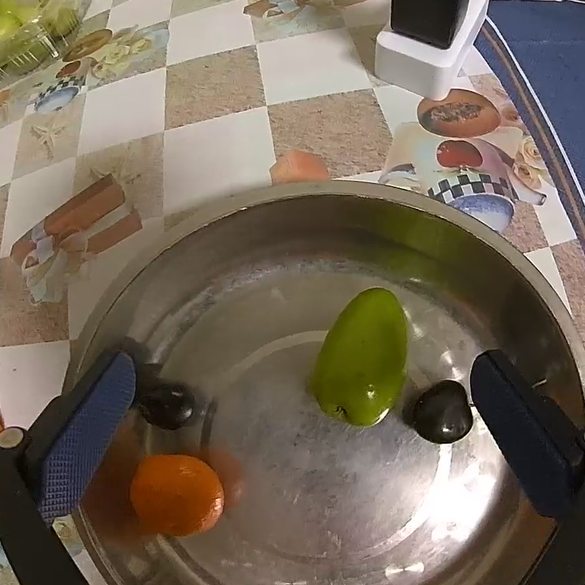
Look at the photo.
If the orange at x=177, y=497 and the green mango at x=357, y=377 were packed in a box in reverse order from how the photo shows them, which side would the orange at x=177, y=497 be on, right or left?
right
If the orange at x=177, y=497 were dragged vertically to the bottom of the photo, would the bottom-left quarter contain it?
yes
